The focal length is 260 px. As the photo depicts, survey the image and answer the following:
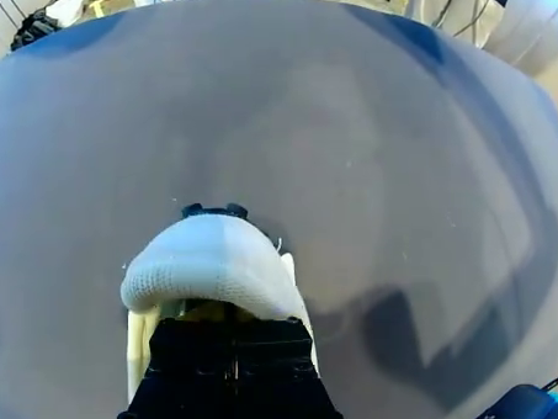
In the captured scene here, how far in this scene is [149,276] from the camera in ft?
0.23

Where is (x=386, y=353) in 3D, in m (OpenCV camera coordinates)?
(0.088, 0.111, 0.169)

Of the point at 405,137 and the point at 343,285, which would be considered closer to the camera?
the point at 343,285

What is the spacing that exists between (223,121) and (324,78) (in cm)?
10.2

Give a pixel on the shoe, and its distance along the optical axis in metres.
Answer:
(211, 268), 0.071 metres

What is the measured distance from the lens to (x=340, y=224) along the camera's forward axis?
0.19 metres

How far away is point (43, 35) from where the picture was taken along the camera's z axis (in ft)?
3.14

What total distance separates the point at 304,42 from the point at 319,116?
3.60 inches

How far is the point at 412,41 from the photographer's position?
0.25 metres

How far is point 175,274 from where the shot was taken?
7.0 centimetres

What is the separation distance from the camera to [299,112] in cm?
20.2

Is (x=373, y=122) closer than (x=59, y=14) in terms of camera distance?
Yes

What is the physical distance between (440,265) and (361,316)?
0.09 metres

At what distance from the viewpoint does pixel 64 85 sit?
18.2 cm

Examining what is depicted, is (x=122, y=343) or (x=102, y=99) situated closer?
(x=122, y=343)

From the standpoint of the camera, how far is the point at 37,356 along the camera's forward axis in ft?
0.41

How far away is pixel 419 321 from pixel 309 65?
9.47 inches

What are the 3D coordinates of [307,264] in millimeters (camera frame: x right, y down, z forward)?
(20, 38, 177)

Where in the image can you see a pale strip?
(138, 349)
